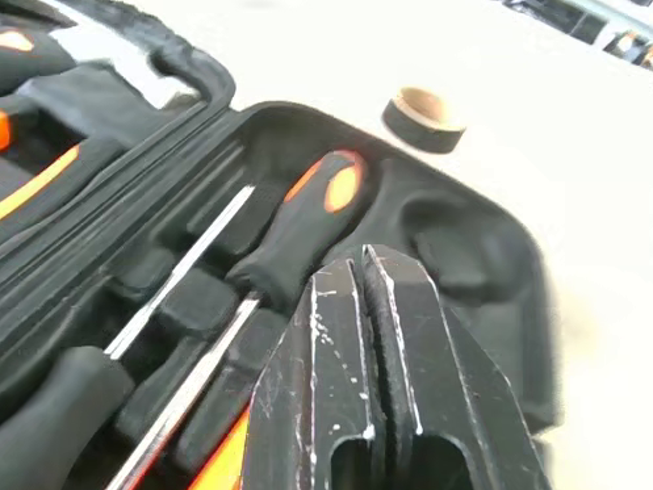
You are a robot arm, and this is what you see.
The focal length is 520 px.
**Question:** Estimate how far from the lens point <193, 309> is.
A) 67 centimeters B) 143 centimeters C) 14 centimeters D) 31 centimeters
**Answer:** C)

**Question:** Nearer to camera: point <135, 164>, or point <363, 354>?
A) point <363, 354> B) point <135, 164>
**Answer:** A)

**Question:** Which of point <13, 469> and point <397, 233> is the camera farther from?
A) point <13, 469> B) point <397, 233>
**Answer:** B)

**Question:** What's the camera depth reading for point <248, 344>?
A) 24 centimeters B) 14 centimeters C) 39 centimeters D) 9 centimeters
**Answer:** B)

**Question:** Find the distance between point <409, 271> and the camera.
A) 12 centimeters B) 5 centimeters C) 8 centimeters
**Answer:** C)

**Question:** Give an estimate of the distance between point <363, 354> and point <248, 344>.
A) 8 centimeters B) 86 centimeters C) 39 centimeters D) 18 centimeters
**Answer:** A)

